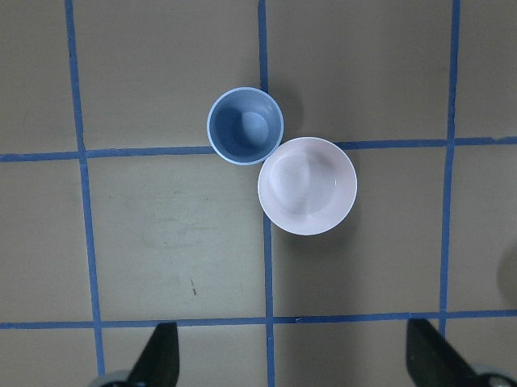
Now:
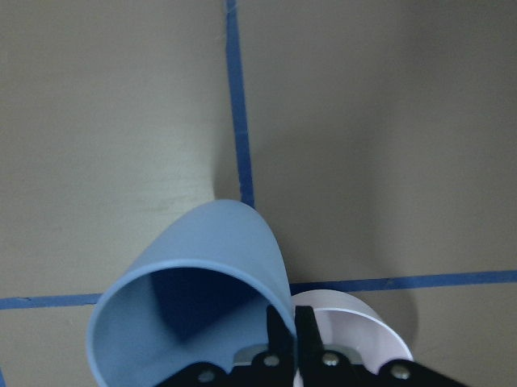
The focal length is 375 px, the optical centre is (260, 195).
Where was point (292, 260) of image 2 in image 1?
[287, 128]
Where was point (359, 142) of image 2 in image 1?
[328, 59]
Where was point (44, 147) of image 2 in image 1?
[149, 51]
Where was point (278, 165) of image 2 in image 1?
[283, 70]
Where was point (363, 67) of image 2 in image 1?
[330, 19]
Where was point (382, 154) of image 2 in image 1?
[340, 67]
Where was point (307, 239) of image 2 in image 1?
[297, 116]
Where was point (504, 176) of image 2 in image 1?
[403, 83]
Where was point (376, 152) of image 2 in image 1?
[337, 66]
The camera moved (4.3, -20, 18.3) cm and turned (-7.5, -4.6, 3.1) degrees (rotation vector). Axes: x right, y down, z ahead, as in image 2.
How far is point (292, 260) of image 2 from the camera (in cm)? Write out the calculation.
Match in image 1: (287, 128)
Lens distortion: small
With the camera's turn undone = (287, 128) rotated by (7.5, 4.6, -3.1) degrees = (314, 73)
Parallax in y = 73 - 260 = -187 px
Pixels from centre = 73 - 195 = -122 px
Depth = (focal length * move down - pixels from centre * move ahead) / parallax = (375 * (-20) - (-122) * 18.3) / (-187) = (-7500 - (-2232.6)) / (-187) = -5267.4 / (-187) = 28.2 cm
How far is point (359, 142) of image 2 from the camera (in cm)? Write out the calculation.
Match in image 1: (328, 59)
Lens distortion: small
With the camera's turn undone = (328, 59) rotated by (7.5, 4.6, -3.1) degrees = (355, -7)
Parallax in y = -7 - 142 = -149 px
Pixels from centre = -7 - 195 = -202 px
Depth = (focal length * move down - pixels from centre * move ahead) / parallax = (375 * (-20) - (-202) * 18.3) / (-149) = (-7500 - (-3696.6)) / (-149) = -3803.4 / (-149) = 25.5 cm
